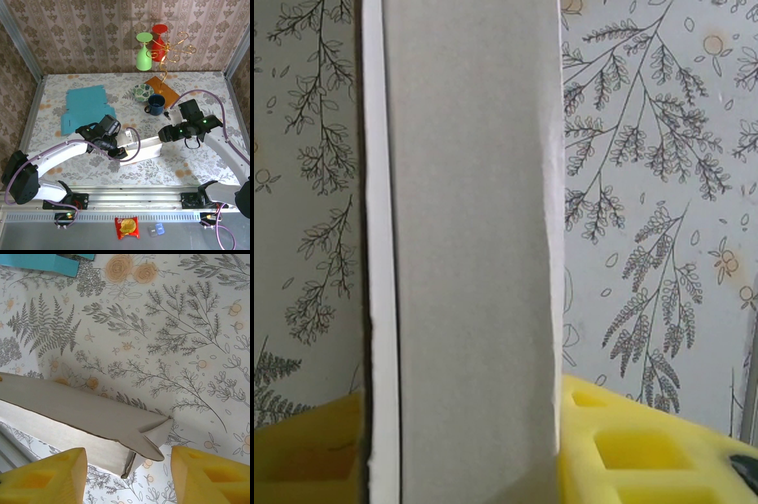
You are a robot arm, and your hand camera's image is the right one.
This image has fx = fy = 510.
Query: To aim straight at the white paper box located at (463, 167), how far up or down in the gripper's own frame should the gripper travel? Give it in millimeters.
Result: Up by 48 millimetres.
Query: Tell me the sideways offset of the white paper box located at (463, 167) relative to the end effector. Give it in millimeters.
Result: Left by 2 millimetres.
